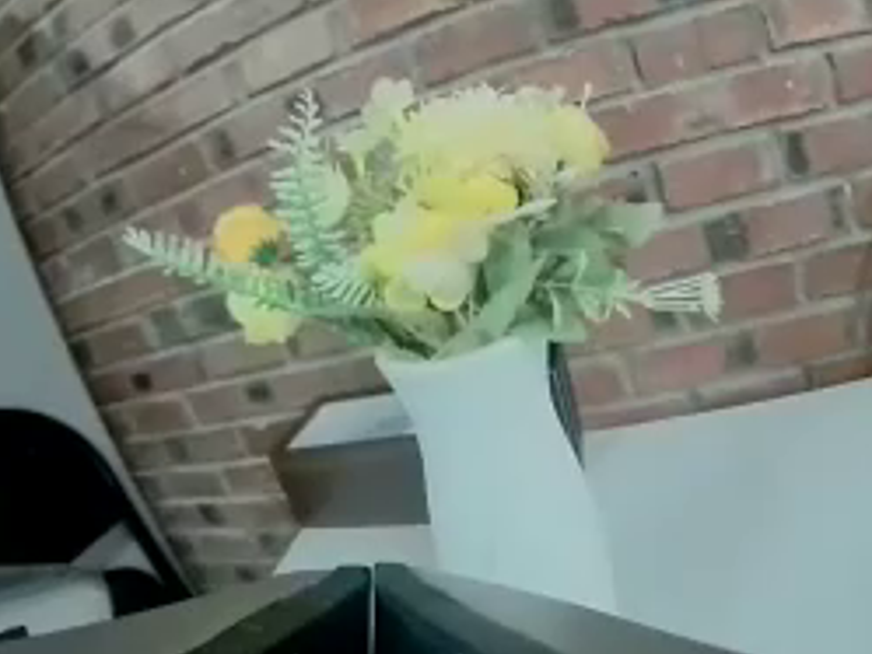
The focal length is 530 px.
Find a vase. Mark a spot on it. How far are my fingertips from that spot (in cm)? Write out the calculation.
Where the fingertips would meet: at (331, 562), depth ≈ 10.7 cm
Vase: at (506, 470), depth ≈ 22.1 cm
Forward = object depth - fingertip depth = 22.1 - 10.7 = 11.4 cm
Right of the fingertips ≈ 6.9 cm
Down from the fingertips ≈ 1.5 cm
Total distance = sqrt(forward^2 + right^2 + down^2) = sqrt(11.4^2 + 6.9^2 + 1.5^2) = 13.4 cm
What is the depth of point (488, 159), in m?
0.198
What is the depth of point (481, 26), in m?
0.434
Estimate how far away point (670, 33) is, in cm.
38.6
